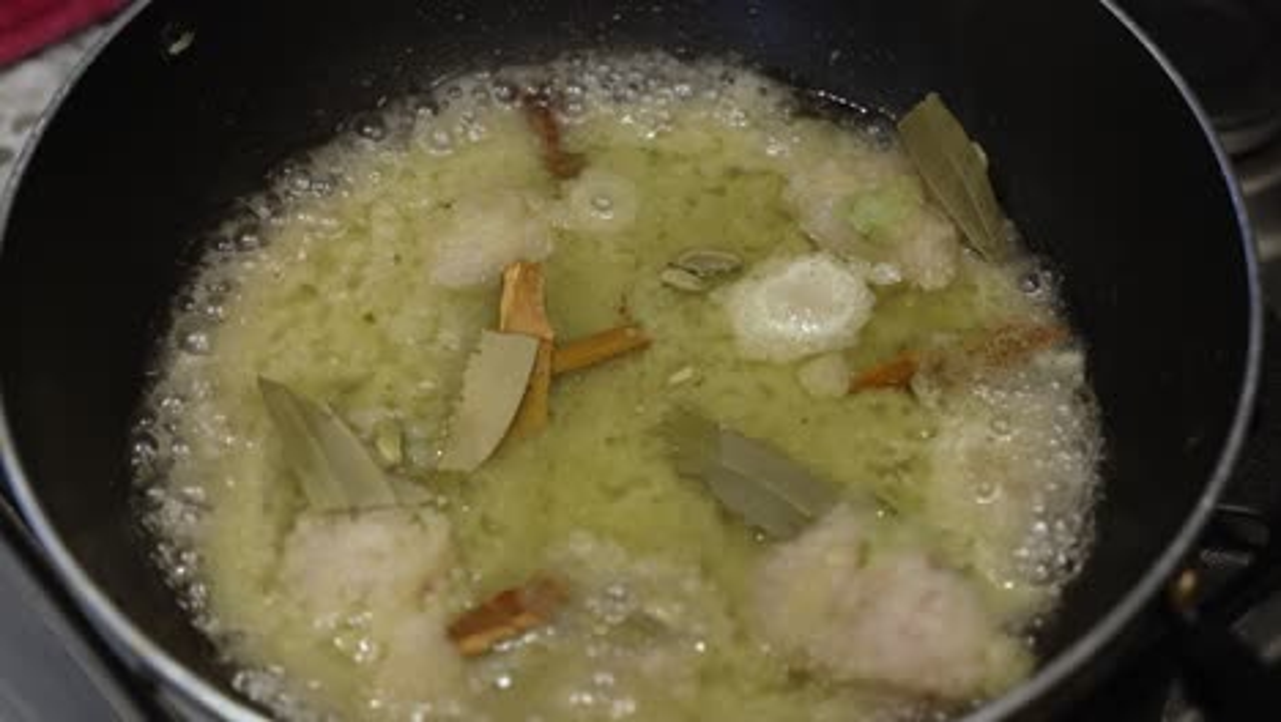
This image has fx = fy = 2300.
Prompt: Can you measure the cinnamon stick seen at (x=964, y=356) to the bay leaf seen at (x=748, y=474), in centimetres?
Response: 6.3 cm

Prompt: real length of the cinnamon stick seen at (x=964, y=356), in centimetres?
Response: 5.1 cm

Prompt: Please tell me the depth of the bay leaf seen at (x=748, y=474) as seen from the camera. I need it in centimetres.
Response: 50.1 cm

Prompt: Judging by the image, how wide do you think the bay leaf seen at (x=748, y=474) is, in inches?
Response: 0.7 in

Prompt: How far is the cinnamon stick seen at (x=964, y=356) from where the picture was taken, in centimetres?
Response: 52.7 cm

